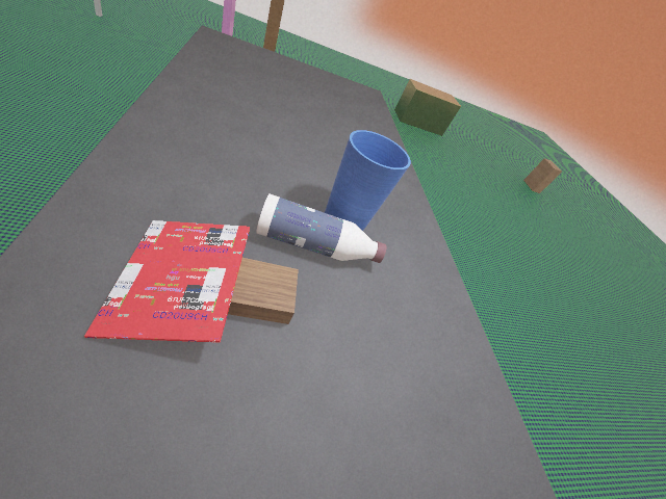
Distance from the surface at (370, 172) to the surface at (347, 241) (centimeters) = 9.8
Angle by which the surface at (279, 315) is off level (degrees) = 89
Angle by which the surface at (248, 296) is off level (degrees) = 0
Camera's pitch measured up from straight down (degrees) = 47
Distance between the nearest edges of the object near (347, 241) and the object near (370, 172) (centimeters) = 1.3
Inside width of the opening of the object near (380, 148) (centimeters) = 8.7
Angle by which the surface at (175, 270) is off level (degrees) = 14
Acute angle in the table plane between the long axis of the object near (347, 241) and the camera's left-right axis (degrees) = 6
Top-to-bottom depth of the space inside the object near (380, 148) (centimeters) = 13.8
